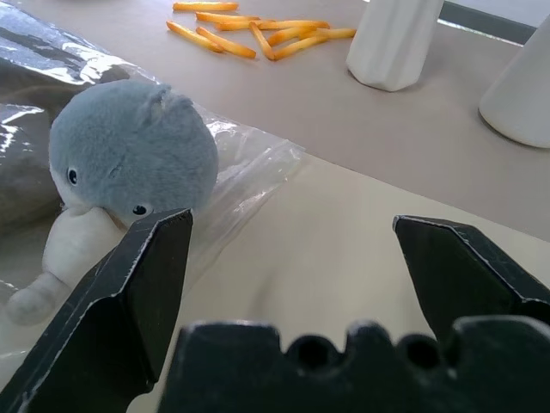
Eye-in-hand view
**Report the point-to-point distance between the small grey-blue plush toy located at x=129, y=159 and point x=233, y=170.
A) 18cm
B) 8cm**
B) 8cm

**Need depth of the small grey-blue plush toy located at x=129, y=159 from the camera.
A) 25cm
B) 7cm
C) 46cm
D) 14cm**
D) 14cm

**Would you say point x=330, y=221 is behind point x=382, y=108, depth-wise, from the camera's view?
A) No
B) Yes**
A) No

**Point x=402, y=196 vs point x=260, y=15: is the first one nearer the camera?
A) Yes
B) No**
A) Yes

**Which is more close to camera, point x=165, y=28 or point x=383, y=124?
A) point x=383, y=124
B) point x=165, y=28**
A) point x=383, y=124

